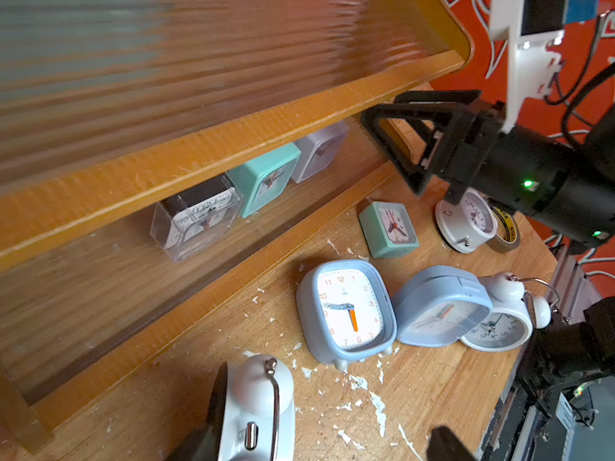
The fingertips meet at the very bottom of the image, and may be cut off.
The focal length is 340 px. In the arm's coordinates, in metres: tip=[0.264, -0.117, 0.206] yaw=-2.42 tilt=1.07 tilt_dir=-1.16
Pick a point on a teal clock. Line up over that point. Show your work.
Teal clock: at (385, 220)
Spot straight below the gripper: (185, 451)
Gap right in the picture ≈ 0.190 m
Gap up in the picture ≈ 0.232 m
Picture right, in the arm's axes = (cos(yaw), sin(yaw)) = (cos(-2.42), sin(-2.42)) = (-0.751, -0.661)
Picture up, in the arm's axes = (-sin(yaw), cos(yaw)) = (0.661, -0.751)
Move = gap right × picture right + gap up × picture up = 0.190 × (-0.751, -0.661) + 0.232 × (0.661, -0.751) = (0.011, -0.300) m
New position = tip + move = (0.264, -0.117) + (0.011, -0.300) = (0.275, -0.417) m
Length of the move = √(0.011² + (-0.300)²) = 0.300 m
Lined up before moving (within 0.02 m)? 0.300 ≥ 0.02, so no
